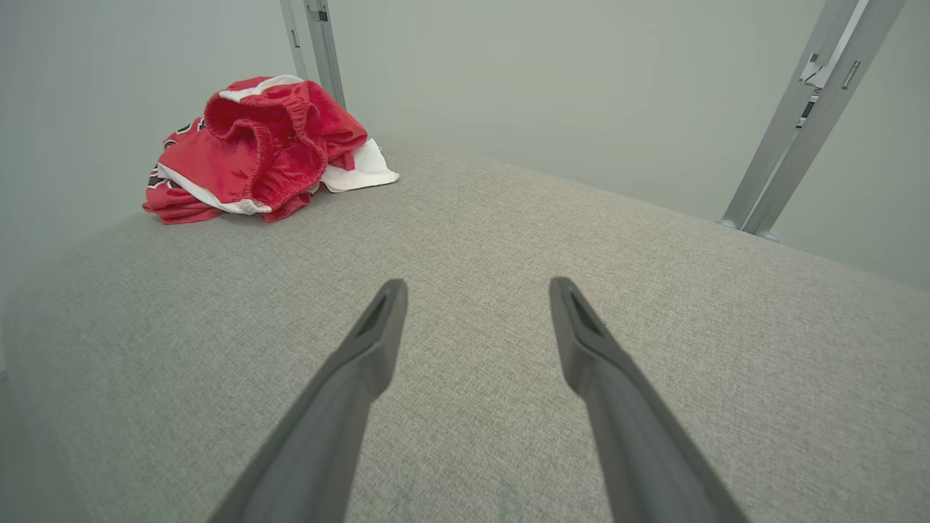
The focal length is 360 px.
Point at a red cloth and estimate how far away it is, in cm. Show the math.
Position in the image: (247, 160)
Endpoints: (167, 222), (329, 95)
Apparent span = √((329 - 167)² + (222 - 95)²) = 206 px
True span ≈ 21.3 cm
Distance = focal length × true span / apparent span = 360 × 21.3 / 206 = 37.2 cm
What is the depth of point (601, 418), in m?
0.07
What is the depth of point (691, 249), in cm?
32.1
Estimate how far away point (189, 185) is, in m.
0.35
